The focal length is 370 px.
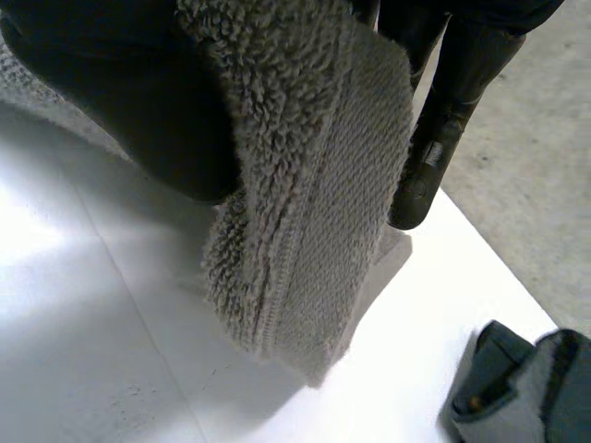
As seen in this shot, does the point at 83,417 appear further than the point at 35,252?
No

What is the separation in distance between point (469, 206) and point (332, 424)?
0.490m

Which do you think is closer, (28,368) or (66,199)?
(28,368)

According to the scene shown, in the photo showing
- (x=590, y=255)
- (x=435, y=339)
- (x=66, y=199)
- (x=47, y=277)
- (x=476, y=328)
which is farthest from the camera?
(x=590, y=255)

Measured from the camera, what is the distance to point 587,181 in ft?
1.587

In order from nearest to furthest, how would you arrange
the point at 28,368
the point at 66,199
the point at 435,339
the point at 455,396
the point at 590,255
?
the point at 28,368 → the point at 66,199 → the point at 455,396 → the point at 435,339 → the point at 590,255

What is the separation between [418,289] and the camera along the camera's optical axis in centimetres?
32.2

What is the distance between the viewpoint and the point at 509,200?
0.542 meters

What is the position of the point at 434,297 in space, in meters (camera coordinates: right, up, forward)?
(0.130, -0.072, 0.331)

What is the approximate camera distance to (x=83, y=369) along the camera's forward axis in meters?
0.128

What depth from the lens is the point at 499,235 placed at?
55.7 cm

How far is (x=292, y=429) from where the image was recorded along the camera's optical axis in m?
0.164

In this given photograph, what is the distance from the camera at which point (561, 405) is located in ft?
0.728

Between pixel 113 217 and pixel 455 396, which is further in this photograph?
pixel 455 396

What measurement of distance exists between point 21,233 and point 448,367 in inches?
11.10

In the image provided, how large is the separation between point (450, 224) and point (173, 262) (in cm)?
42.3

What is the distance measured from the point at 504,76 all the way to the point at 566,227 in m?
0.232

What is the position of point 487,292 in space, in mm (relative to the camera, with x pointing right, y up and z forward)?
(231, -87, 429)

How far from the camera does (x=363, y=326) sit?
24.1 cm

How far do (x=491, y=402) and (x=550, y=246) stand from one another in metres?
0.403

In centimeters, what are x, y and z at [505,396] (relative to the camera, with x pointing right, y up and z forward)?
(12.3, -10.3, 20.9)

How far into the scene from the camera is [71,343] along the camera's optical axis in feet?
0.427
